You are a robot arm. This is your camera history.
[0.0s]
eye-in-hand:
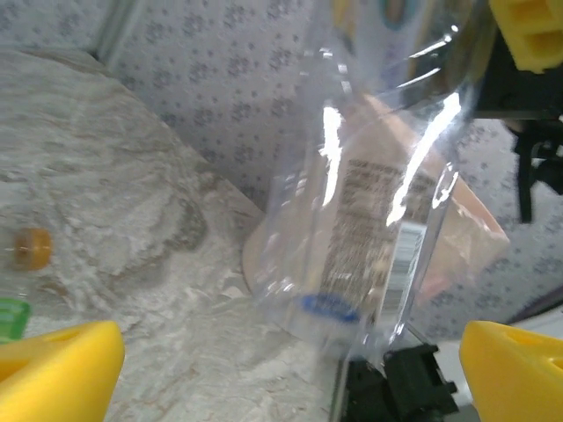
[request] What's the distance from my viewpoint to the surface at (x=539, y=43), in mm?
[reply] 100
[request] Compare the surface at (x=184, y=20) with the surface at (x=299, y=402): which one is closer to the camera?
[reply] surface at (x=299, y=402)
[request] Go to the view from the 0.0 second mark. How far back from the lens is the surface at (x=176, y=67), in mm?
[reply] 701
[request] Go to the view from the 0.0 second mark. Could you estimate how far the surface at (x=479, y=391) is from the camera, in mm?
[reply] 85
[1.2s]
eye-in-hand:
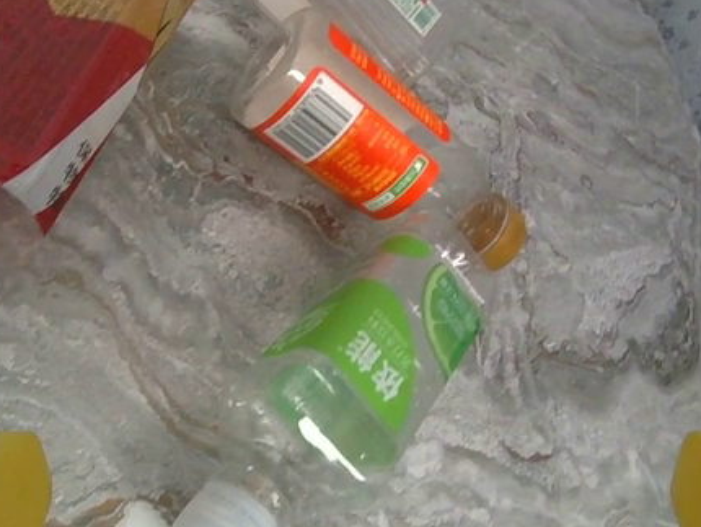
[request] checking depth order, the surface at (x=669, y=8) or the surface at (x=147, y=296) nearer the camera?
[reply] surface at (x=147, y=296)
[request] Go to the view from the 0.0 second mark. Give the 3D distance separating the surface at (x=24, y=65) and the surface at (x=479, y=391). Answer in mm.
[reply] 679
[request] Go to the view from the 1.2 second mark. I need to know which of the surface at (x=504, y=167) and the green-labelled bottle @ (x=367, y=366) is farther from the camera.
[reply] surface at (x=504, y=167)
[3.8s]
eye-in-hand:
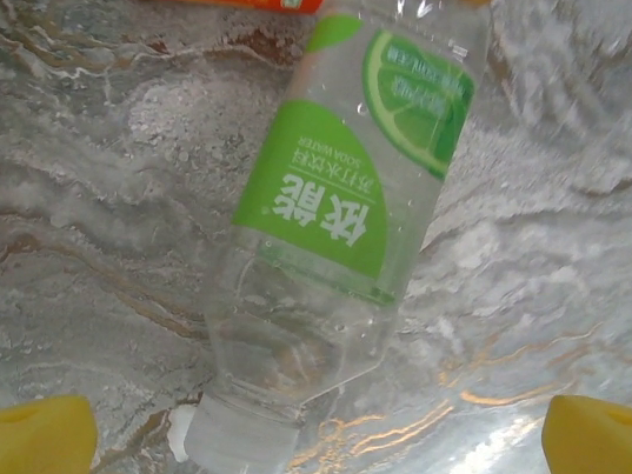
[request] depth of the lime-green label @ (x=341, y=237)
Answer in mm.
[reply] 126
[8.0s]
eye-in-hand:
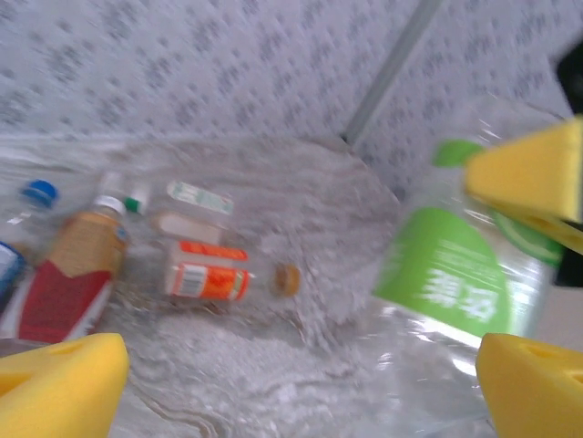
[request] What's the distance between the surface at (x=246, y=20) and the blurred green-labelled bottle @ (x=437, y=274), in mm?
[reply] 520
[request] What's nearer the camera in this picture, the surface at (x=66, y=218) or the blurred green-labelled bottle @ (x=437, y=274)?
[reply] blurred green-labelled bottle @ (x=437, y=274)
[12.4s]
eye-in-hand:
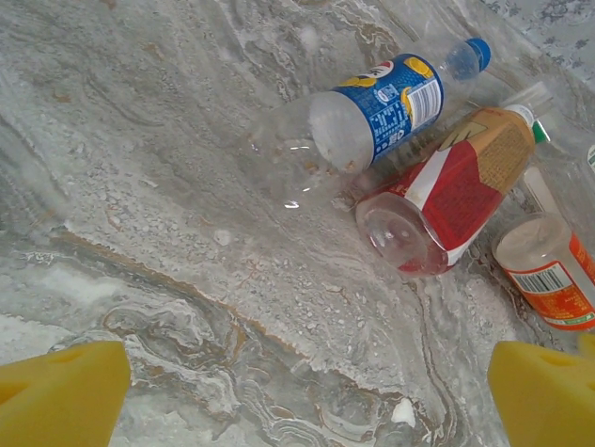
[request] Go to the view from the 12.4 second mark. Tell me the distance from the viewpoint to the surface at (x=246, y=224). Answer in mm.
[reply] 239
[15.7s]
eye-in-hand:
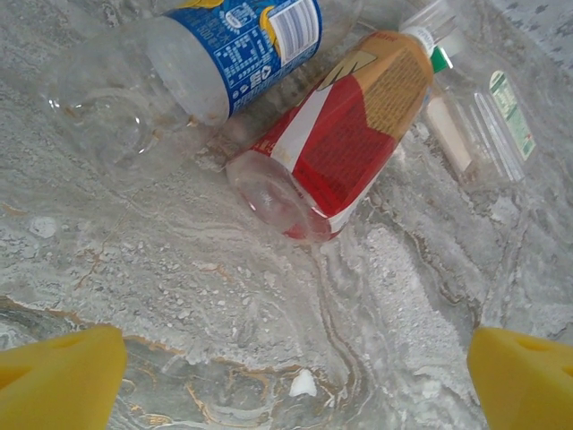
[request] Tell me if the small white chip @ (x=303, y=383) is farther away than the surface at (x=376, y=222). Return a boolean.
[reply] false
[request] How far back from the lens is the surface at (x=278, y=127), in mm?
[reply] 175
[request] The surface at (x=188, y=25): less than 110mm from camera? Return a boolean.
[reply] false
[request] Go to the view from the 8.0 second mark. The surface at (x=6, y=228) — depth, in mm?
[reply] 369
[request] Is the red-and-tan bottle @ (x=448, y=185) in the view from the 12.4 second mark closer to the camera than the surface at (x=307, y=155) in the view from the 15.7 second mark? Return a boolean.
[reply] false
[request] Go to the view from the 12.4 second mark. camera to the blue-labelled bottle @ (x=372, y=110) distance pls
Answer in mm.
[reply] 220
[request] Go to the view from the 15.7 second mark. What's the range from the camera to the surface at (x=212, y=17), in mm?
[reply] 156
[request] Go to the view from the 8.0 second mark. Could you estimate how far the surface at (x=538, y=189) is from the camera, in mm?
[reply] 120
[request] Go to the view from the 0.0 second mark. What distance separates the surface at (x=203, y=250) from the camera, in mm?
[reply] 509
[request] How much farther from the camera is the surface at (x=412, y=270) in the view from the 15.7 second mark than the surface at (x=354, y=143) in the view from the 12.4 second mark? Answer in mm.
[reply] 83
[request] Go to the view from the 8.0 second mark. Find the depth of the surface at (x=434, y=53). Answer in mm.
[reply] 713
